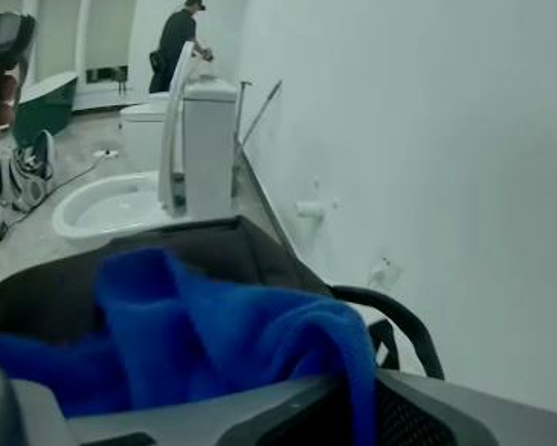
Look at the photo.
The range from the camera to the surface at [415, 240] is 16.2 inches.
The surface at [406, 115] sits deeper in the scene than the surface at [524, 165], by 8.6 inches.
The distance from the camera to the surface at [536, 193] comes out to 7.3 inches.
The actual distance between the surface at [524, 165] and the surface at [540, 399] is close to 15.2 inches.
The surface at [278, 141] has a depth from the camera of 44.3 inches.
Seen from the camera, the surface at [478, 165] lies at a depth of 10.8 inches.
The surface at [540, 399] lies at roughly 5.3 inches from the camera.
